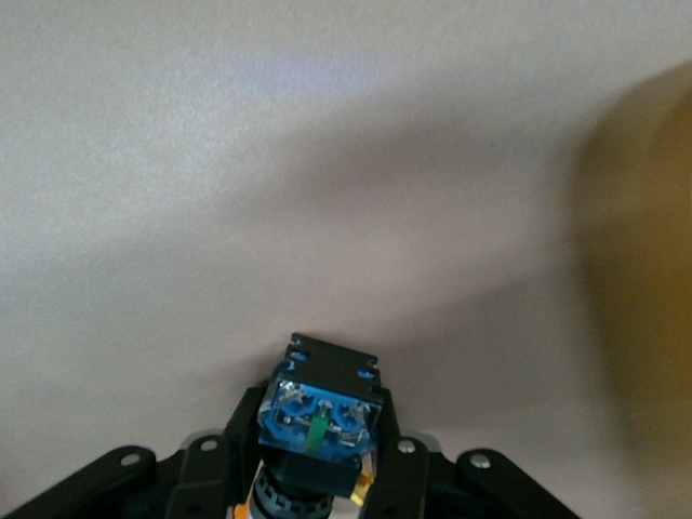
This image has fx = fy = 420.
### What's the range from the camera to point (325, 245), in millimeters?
142 millimeters

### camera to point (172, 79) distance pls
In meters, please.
0.129 meters

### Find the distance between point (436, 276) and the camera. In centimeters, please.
14.2 centimeters

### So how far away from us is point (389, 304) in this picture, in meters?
0.146 meters

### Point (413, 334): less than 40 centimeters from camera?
yes

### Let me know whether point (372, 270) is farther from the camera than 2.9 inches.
yes

